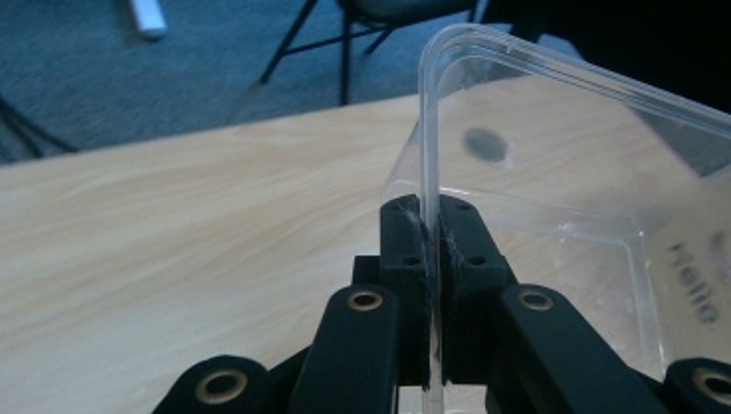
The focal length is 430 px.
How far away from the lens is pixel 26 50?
4.085 feet

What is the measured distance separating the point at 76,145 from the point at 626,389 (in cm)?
132.1

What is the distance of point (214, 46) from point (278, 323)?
131.7 centimetres

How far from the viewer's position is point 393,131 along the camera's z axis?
0.434m

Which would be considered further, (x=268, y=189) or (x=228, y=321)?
(x=268, y=189)

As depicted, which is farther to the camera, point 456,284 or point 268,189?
point 268,189

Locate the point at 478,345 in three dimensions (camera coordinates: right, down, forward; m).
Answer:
(0.022, 0.027, 0.081)

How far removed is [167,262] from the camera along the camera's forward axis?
0.310 m

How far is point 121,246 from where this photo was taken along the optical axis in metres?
0.311

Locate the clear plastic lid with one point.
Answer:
(599, 208)

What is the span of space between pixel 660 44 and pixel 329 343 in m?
1.556

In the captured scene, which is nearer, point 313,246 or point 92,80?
point 313,246

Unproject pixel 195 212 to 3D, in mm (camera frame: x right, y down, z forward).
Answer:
(-131, 5, 338)

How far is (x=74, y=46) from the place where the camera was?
50.78 inches

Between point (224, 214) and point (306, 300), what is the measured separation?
0.095 metres

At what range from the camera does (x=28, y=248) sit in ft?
0.974

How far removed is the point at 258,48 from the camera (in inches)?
56.57

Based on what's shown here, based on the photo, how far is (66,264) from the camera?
0.971ft
